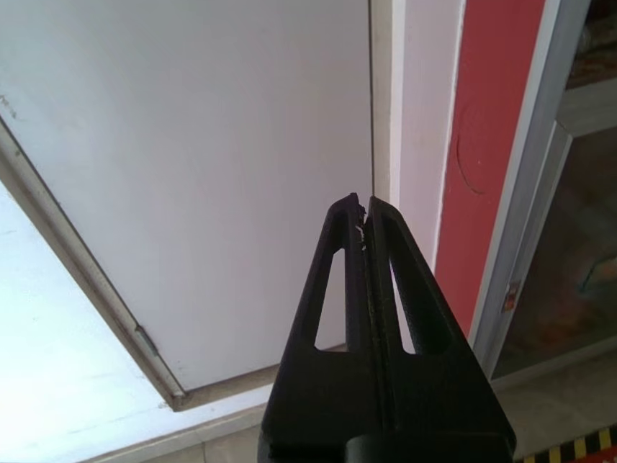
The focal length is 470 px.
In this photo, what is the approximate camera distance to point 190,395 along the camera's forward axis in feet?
3.830

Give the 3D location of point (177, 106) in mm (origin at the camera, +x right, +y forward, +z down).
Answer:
(-185, 669, -177)

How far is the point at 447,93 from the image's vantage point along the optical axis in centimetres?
73.4

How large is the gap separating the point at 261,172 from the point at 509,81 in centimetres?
39.6

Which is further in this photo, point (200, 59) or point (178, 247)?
point (178, 247)

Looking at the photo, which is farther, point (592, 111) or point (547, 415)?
point (547, 415)

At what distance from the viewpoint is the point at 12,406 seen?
97.0 centimetres

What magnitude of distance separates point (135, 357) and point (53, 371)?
152 millimetres

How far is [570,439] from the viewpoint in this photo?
116.3 cm

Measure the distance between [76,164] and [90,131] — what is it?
0.060 m

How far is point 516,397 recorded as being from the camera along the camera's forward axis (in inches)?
48.96

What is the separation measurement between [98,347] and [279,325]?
379 mm

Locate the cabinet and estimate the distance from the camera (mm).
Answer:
[541, 186], 655 mm

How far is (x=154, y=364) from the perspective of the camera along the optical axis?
3.453ft

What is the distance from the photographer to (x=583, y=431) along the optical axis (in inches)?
46.14

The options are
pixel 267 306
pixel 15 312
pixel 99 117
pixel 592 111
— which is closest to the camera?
pixel 592 111

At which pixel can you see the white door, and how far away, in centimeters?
[183, 147], 71.3 centimeters

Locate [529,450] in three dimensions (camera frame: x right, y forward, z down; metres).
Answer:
(0.556, 1.157, 0.550)

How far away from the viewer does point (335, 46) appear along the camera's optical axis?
67.3 centimetres
